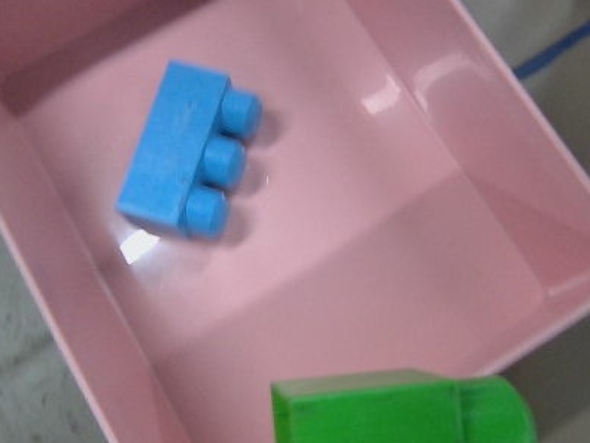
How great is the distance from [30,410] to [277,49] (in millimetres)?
267

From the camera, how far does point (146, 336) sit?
409mm

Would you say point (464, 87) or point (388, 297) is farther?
point (388, 297)

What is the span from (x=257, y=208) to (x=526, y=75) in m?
0.20

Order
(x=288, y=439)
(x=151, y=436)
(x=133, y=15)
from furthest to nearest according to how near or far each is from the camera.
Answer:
(x=133, y=15) → (x=151, y=436) → (x=288, y=439)

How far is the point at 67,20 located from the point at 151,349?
214 mm

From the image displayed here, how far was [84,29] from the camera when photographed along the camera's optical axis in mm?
464

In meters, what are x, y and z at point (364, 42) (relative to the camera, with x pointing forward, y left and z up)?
(0.455, -0.045, 0.116)

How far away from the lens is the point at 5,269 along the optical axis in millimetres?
428

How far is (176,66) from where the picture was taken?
41.8 cm

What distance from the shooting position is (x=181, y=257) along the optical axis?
0.42 meters

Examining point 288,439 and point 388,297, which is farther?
point 388,297

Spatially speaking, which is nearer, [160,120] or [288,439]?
[288,439]

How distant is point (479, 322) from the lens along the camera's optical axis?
40.0 centimetres

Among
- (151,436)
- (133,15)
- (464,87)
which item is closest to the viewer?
(151,436)

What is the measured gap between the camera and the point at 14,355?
41.2cm

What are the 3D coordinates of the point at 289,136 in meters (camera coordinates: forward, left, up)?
(0.439, 0.003, 0.053)

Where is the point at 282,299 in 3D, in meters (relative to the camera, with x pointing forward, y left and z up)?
(0.410, 0.007, -0.046)

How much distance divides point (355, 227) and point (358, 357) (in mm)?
78

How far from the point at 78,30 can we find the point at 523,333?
0.33 meters

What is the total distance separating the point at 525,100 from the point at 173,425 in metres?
0.25

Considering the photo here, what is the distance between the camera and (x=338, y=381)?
6.35 inches

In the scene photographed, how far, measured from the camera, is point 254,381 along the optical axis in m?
0.40
